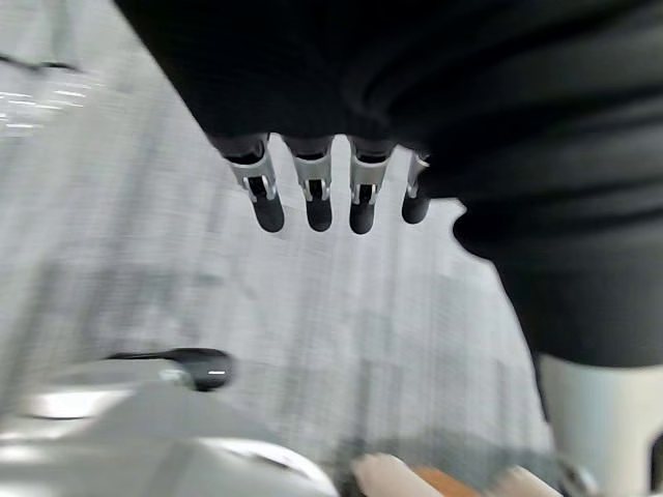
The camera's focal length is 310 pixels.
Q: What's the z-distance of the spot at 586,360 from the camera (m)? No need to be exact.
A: 0.07 m
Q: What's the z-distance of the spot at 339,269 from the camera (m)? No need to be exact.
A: 0.66 m
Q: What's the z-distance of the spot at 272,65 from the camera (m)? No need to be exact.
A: 0.07 m
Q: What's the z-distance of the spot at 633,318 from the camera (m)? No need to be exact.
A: 0.06 m
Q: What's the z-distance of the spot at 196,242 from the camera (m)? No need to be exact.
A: 0.58 m
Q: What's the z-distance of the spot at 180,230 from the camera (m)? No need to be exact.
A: 0.57 m
